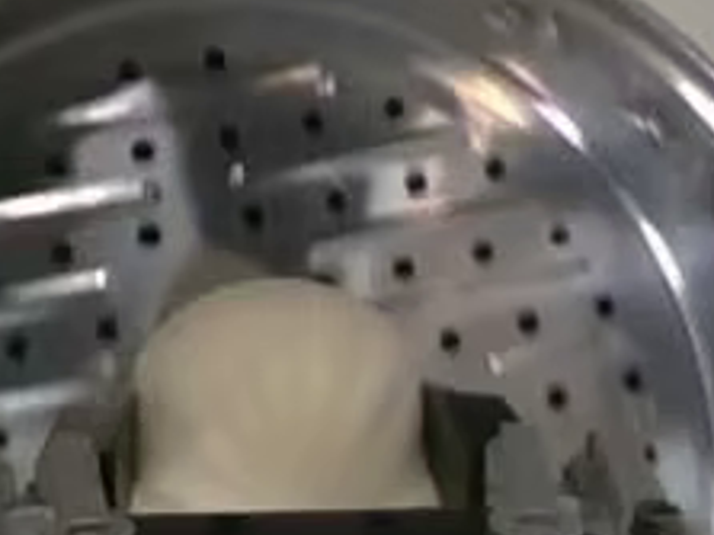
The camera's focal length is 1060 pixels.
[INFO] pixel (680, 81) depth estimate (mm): 264
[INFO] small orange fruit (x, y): no small orange fruit visible
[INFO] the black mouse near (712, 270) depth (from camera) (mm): not in view
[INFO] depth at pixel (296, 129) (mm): 300
